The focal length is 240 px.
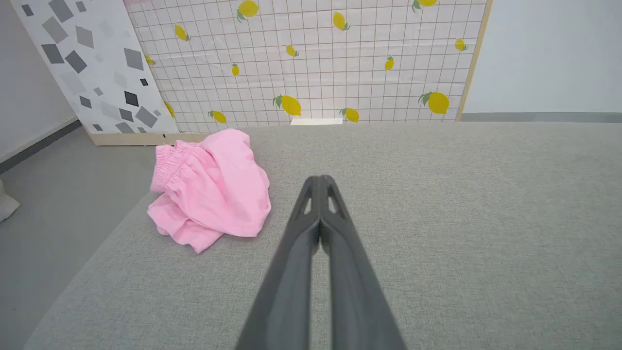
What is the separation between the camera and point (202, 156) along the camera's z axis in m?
0.31

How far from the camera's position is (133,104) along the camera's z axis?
1.07m

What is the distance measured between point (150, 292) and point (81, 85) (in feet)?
4.25

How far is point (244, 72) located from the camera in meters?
0.93

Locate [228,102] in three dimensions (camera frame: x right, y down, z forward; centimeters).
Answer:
(-35.0, -27.0, 101.7)

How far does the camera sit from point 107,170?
1.09 metres

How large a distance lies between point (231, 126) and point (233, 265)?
928 millimetres

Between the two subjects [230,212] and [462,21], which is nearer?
[230,212]

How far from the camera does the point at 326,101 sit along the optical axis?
0.97 meters

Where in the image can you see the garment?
(211,187)

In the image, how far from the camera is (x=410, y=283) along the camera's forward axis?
0.705 feet

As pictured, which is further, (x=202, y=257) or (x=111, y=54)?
(x=111, y=54)

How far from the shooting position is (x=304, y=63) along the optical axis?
888mm

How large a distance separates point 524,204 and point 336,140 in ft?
0.89

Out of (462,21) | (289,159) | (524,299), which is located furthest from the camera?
(462,21)

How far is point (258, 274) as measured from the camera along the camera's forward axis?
235mm

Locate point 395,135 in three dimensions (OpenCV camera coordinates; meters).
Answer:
(0.157, -0.055, 0.432)

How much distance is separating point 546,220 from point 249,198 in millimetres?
334
